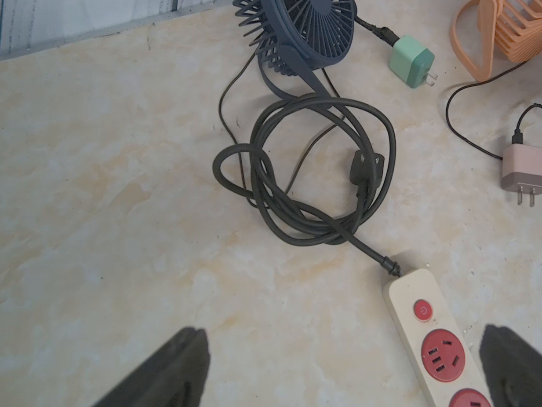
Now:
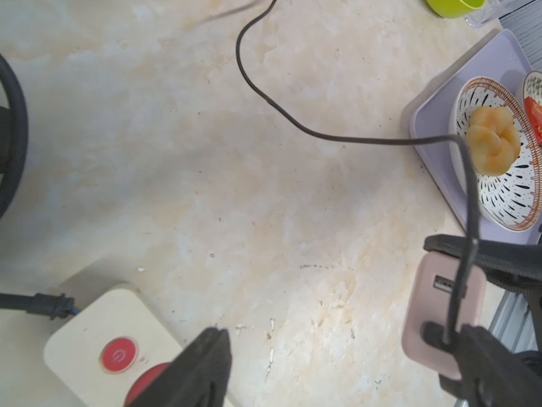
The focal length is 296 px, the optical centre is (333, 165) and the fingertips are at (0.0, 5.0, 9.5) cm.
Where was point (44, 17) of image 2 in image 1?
[396, 108]
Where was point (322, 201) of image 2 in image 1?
out of view
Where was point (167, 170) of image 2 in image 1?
[449, 204]
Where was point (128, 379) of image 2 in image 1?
[427, 328]
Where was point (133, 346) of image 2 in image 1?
[430, 308]
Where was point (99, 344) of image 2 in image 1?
[413, 298]
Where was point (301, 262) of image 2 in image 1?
out of view
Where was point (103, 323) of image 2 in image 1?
[415, 286]
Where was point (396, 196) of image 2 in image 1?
out of view
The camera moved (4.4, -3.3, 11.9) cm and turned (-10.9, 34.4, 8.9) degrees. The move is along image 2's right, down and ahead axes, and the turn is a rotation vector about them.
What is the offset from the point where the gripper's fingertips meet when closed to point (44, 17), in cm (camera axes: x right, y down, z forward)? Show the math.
In image 1: (396, 108)
Lens distortion: small
With the camera's turn undone = (396, 108) rotated by (10.9, -34.4, -8.9) degrees = (193, 44)
Parallax in x = 193 - 44 = 149 px
Pixels from centre = 193 - 333 = -140 px
Depth = (focal length × move right - pixels from centre × move ahead) / parallax = (296 × 4.4 - (-140) × 11.9) / 149 = (1302.4 - (-1666)) / 149 = 2968.4 / 149 = 19.9 cm
Right of the camera ≈ -19.5 cm
Down from the camera ≈ -9.4 cm
Offset = (right, down, depth) - fingertips = (-19.5, -9.4, 19.9) - (0.0, 5.0, 9.5) = (-19.5, -14.4, 10.4) cm
If I closed now, would that point be between the fingertips? no
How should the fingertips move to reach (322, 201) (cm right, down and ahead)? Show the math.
In image 1: out of view, so can't triangulate
Estimated depth ≈ 28.2 cm
Right of the camera ≈ -1.0 cm
Down from the camera ≈ 3.2 cm
Offset = (right, down, depth) - fingertips = (-1.0, 3.2, 28.2) - (0.0, 5.0, 9.5) = (-1.0, -1.8, 18.7) cm
If I closed now, would that point be between the fingertips? no
